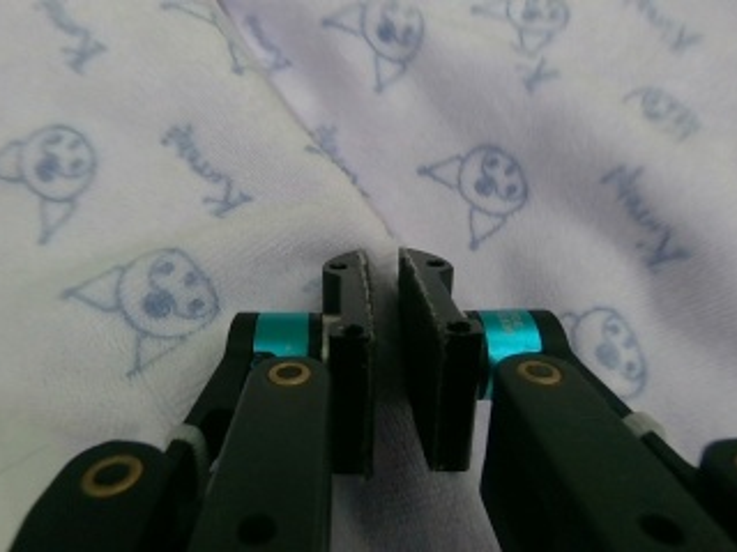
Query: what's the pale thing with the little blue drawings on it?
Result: printed fabric
Query: Does the spot at pixel (x=588, y=111) or the spot at pixel (x=457, y=261) sit farther from the camera?
Result: the spot at pixel (x=588, y=111)
Query: Is the separation between the spot at pixel (x=63, y=422) and the camera under 4 centimetres? (Y/N)
Result: N
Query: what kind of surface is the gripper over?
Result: It's over soft, slightly wrinkled fabric.
Query: depth of the spot located at (x=537, y=118)
A rough figure will do. Write numbers in words.
Result: fourteen centimetres
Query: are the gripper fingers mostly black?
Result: Yes, they're mostly black.
